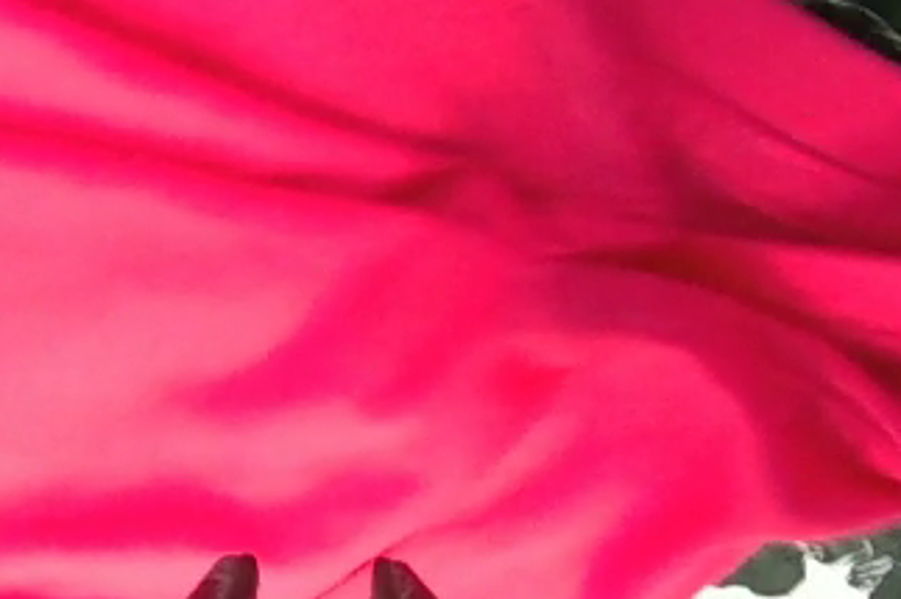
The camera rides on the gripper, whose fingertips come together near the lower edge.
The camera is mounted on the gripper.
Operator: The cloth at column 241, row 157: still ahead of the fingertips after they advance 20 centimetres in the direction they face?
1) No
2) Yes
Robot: 1
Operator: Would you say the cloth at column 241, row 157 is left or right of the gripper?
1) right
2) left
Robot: 2
